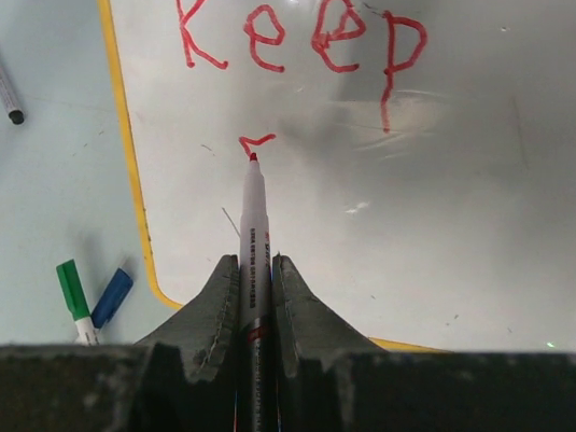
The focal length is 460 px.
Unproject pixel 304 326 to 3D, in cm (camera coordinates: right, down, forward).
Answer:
(0.3, 2.1, 8.9)

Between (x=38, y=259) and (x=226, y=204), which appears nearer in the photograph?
(x=226, y=204)

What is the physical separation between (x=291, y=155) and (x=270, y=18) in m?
0.06

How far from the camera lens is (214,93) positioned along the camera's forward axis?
0.680 ft

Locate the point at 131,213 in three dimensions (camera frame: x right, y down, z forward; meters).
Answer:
(-0.115, -0.002, 0.333)

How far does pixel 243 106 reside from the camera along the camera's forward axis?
0.21 meters

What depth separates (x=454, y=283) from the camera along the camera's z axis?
0.779 feet

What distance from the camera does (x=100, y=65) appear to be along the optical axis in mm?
367

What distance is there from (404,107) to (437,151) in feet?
0.08

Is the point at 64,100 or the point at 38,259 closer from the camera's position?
the point at 38,259

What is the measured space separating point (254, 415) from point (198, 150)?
0.509ft

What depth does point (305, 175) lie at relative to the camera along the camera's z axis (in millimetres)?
222

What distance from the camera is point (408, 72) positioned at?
18.8 centimetres

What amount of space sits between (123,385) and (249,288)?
87mm

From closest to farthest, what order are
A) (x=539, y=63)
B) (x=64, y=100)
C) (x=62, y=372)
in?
(x=62, y=372) < (x=539, y=63) < (x=64, y=100)

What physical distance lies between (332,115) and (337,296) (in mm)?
104

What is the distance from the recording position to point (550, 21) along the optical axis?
0.557ft

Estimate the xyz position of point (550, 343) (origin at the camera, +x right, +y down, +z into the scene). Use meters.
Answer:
(0.135, 0.065, 0.245)

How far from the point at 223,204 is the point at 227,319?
15.1 cm

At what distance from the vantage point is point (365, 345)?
82 mm

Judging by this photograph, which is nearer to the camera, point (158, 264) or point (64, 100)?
point (158, 264)

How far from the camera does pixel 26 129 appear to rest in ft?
1.18

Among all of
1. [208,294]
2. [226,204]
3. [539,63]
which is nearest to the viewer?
[208,294]
